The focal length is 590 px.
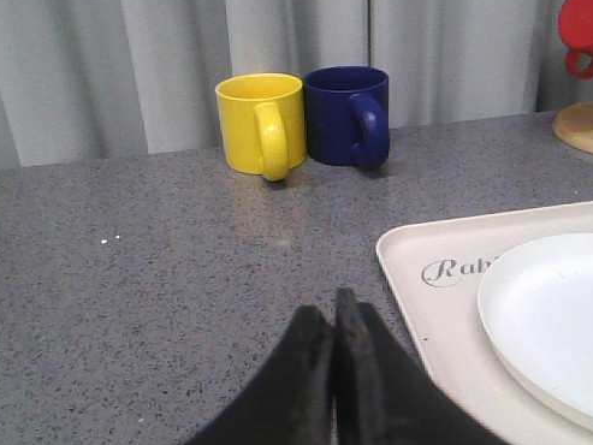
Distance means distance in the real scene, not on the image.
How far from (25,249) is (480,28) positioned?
0.51 metres

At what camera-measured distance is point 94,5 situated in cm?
62.0

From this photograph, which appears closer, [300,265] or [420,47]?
[300,265]

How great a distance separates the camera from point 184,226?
1.727 feet

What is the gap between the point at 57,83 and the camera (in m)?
0.63

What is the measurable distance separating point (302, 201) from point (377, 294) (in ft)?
0.52

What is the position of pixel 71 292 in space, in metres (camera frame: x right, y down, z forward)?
(-0.166, 0.052, 0.452)

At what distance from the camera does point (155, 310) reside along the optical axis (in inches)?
16.68

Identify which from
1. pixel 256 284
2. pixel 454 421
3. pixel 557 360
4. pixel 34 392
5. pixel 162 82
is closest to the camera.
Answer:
pixel 454 421

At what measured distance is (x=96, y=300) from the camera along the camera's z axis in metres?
0.44

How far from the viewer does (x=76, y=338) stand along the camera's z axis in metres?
0.41

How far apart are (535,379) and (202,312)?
22.1cm

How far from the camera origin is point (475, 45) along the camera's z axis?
649 mm

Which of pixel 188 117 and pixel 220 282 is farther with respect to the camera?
pixel 188 117

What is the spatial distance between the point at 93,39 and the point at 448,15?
38.1cm

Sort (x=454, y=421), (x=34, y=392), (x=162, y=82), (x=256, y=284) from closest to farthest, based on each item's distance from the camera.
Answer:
(x=454, y=421)
(x=34, y=392)
(x=256, y=284)
(x=162, y=82)

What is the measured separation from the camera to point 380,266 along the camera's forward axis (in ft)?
1.47

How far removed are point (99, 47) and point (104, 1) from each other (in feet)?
0.16

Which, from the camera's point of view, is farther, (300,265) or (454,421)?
(300,265)

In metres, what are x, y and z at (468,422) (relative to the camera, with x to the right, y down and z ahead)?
(0.022, 0.025, 0.075)

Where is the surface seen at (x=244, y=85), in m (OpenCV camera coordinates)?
(-0.055, -0.146, 0.634)

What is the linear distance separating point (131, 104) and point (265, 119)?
0.639 ft

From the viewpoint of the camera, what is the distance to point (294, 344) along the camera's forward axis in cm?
10.1
